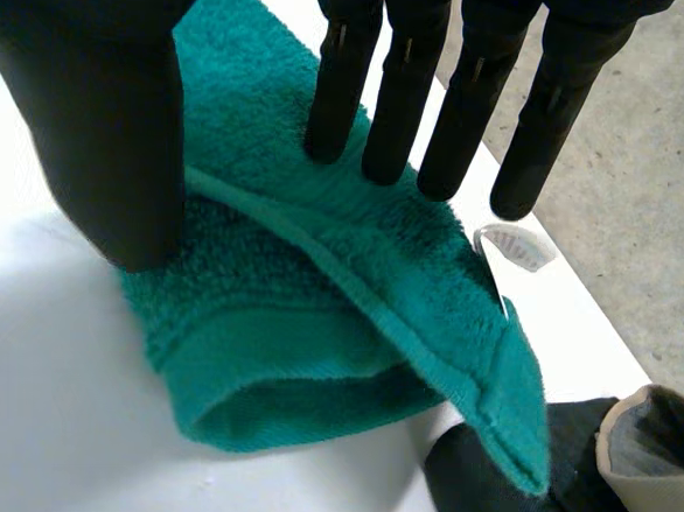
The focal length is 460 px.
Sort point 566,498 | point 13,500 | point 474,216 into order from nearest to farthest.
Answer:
point 13,500 < point 566,498 < point 474,216

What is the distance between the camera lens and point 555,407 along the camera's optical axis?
19.2 centimetres

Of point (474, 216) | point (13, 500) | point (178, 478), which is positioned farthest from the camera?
point (474, 216)

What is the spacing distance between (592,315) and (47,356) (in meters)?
0.458

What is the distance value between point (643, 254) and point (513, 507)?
406mm

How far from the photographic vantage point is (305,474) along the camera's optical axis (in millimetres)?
131

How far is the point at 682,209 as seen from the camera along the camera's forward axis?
0.427 metres

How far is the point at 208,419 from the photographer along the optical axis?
0.386 feet

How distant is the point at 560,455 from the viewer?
0.151 meters

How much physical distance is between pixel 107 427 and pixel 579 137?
49.8 centimetres

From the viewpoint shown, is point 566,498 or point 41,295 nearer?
point 41,295

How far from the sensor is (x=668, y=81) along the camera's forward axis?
419mm

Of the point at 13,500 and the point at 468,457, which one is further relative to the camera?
the point at 468,457

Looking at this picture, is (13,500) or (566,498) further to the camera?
(566,498)

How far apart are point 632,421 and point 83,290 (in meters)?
0.233

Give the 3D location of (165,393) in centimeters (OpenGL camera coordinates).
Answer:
(-4.5, -3.5, -11.7)

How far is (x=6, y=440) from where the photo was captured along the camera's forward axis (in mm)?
91

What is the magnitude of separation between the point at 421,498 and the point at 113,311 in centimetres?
11.5

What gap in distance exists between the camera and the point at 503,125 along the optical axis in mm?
510

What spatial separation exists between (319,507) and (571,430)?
0.348 ft

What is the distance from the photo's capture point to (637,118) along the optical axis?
1.433ft

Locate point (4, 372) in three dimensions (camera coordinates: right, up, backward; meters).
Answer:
(-0.071, -0.025, -0.097)

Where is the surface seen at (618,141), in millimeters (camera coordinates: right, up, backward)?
(274, 113, -449)
